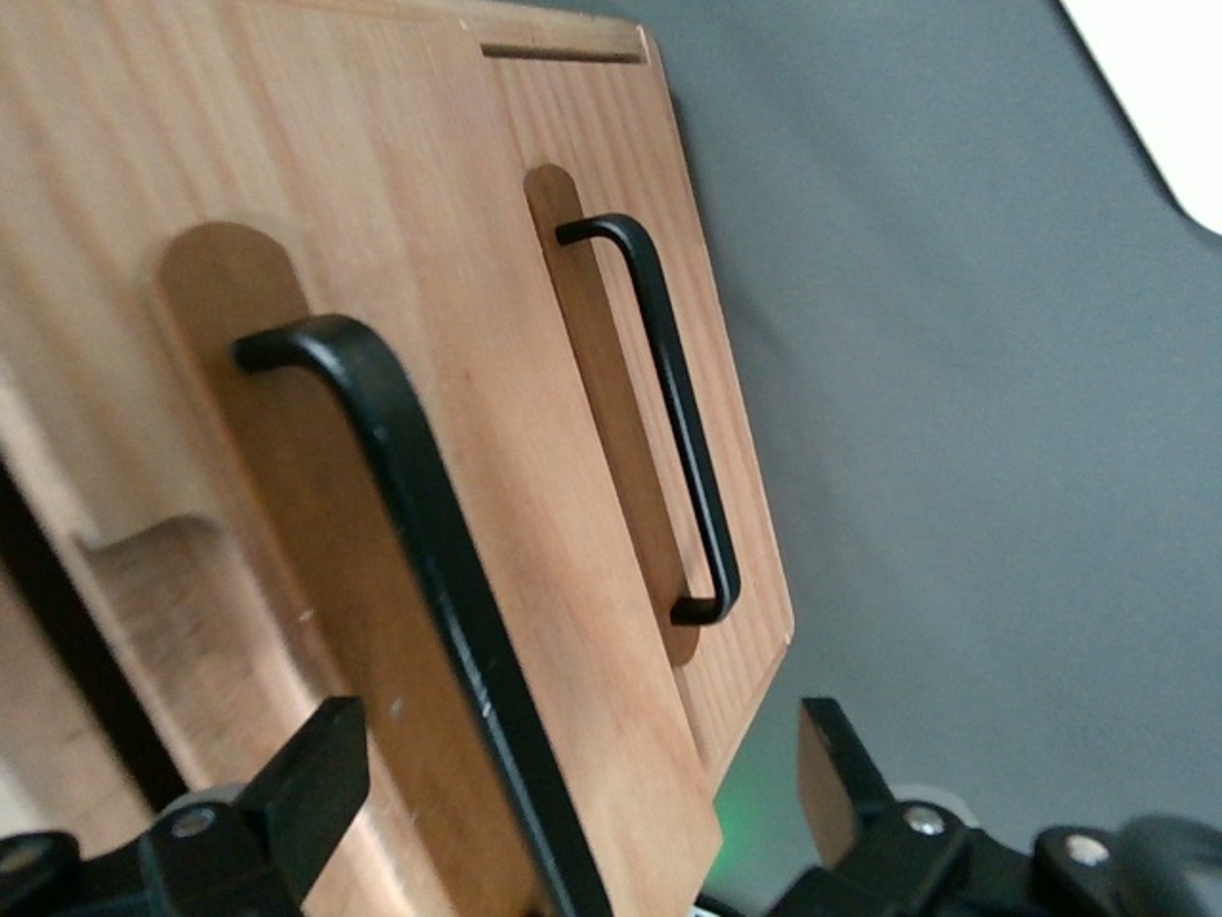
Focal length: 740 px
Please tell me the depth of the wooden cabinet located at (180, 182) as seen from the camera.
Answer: roughly 0.139 meters
